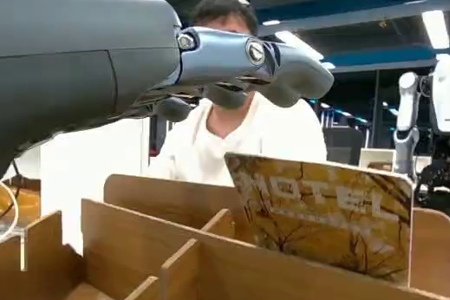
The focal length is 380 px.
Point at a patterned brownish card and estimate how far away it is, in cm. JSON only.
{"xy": [329, 210], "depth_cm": 11.0}
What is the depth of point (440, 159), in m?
1.869
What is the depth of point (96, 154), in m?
0.630
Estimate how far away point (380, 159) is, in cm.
271.3
